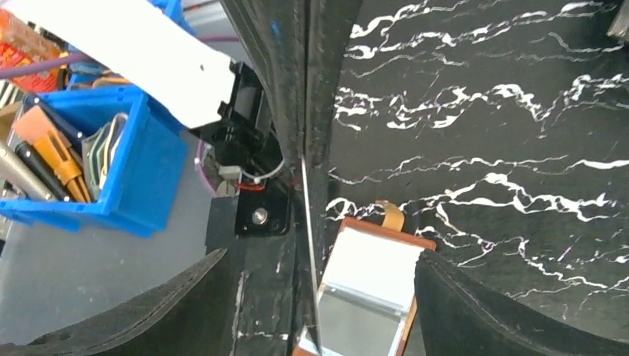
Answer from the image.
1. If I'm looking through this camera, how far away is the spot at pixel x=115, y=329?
7.7 cm.
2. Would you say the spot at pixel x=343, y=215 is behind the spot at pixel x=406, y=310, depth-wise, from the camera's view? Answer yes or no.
Yes.
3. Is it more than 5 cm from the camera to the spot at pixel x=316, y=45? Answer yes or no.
Yes.
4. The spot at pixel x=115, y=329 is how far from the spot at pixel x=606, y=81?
50.9 cm.
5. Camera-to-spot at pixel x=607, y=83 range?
43.6 cm.
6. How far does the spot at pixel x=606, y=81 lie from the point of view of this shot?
43.8 cm.
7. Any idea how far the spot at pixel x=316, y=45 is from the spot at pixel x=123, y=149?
43.0 cm.
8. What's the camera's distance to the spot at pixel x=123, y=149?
49.6 cm.
